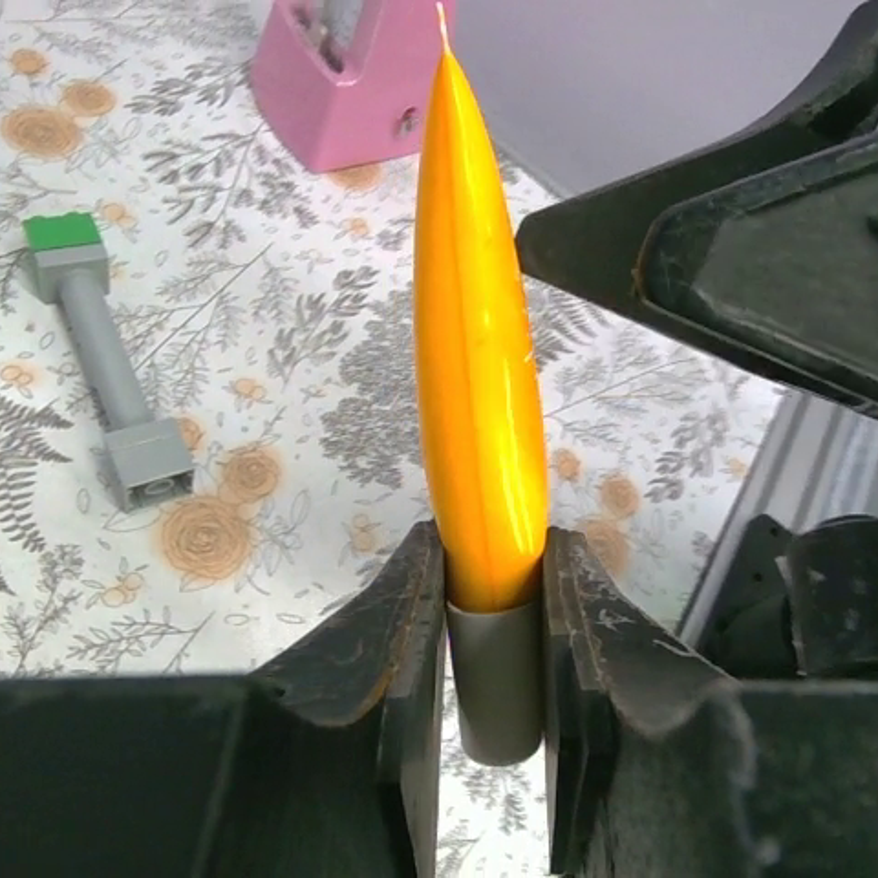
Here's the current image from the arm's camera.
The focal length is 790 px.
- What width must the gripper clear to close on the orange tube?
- 1.9 centimeters
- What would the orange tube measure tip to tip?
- 10.9 centimeters
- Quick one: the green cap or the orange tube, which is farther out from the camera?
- the green cap
